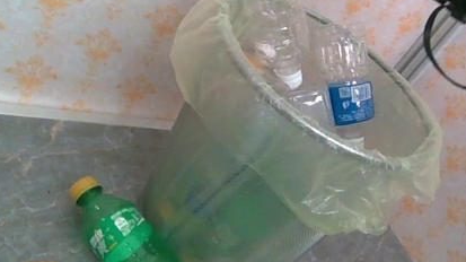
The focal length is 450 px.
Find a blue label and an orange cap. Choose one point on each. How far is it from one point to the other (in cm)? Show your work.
Blue label: at (353, 103), depth ≈ 52.0 cm
Orange cap: at (87, 182), depth ≈ 49.4 cm
Gap across the image ≈ 31.4 cm
Depth gap = 52.0 - 49.4 = 2.6 cm
Total distance = √(gap across the image² + depth gap²) = √(31.4² + 2.6²) = 31.5 cm
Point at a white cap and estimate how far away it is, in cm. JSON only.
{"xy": [292, 80], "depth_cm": 51.6}
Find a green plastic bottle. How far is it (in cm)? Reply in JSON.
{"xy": [122, 241], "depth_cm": 45.2}
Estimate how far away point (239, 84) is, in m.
0.37
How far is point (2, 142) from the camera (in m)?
0.53
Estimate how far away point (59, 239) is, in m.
0.47
